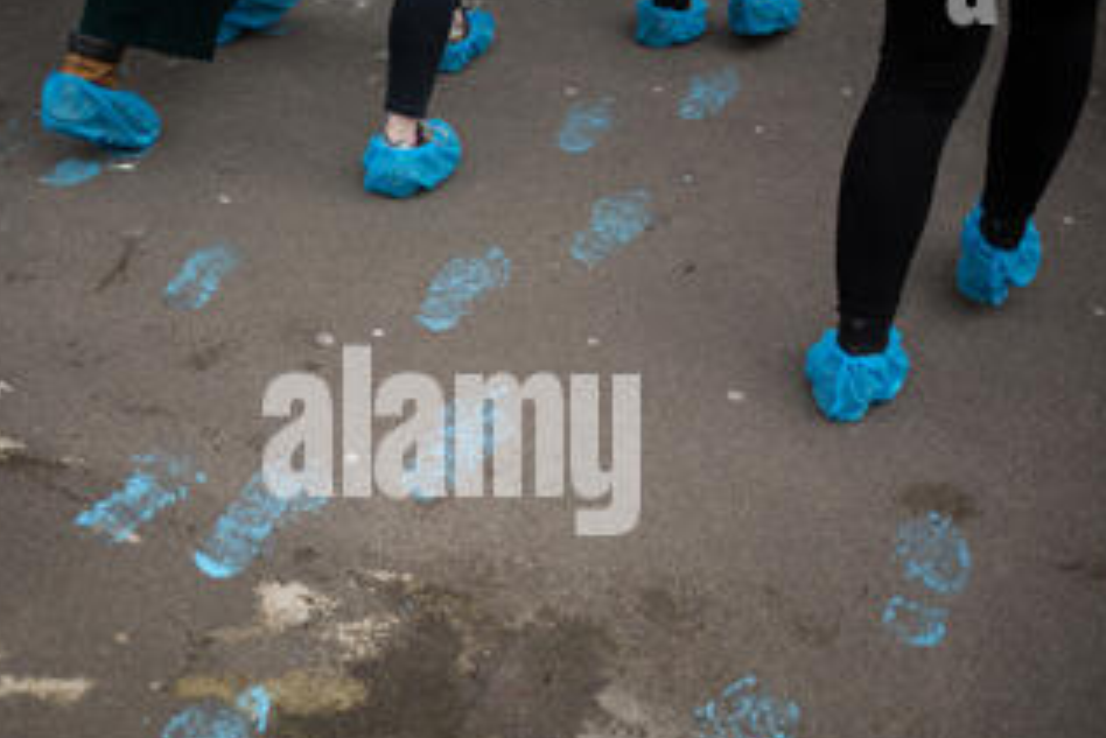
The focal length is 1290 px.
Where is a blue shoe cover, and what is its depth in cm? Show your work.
Position in the image: (99, 113)
Edge pixels: (43, 96), (159, 134)
Span in the image = sqrt((159 - 43)^2 + (134 - 96)^2) = 122 px
Real span ≈ 24.0 cm
Distance from the camera = focal length * real span / span in the image = 1290 * 24.0 / 122 = 253.8 cm
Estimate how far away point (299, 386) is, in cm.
212.5
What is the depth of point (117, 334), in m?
2.219
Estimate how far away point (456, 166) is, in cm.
259.9
